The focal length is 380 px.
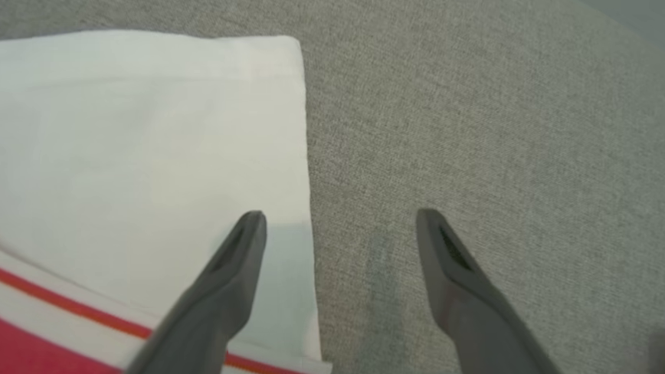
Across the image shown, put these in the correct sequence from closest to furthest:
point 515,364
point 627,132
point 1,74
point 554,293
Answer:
1. point 515,364
2. point 1,74
3. point 554,293
4. point 627,132

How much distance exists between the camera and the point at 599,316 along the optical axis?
169 mm

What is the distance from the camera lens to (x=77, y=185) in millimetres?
124

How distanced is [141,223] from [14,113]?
0.185ft

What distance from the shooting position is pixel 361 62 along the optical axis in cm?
16.2

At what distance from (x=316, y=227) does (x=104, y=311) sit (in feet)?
0.25

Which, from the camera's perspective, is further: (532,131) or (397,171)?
(532,131)

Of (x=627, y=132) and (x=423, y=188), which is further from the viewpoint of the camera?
(x=627, y=132)

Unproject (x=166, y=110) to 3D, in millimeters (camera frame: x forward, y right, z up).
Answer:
(134, -59, 27)

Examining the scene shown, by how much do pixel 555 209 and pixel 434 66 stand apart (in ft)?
0.28

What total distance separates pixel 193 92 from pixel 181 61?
0.47 inches

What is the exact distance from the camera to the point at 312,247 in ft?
0.46

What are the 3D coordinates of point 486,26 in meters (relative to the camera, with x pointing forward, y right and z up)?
(0.188, 0.075, 0.079)

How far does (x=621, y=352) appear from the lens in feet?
0.55

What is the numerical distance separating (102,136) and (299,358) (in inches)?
4.02

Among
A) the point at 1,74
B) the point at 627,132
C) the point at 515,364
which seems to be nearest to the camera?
the point at 515,364

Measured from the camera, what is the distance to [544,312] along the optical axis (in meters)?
0.16

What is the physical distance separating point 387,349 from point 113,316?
9.5 centimetres

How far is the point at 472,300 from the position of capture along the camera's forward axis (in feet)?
0.26

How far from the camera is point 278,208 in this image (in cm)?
13.8

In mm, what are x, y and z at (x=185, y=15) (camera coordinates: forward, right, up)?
(145, -57, 66)

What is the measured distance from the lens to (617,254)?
0.18 metres

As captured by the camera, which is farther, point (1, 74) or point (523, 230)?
point (523, 230)
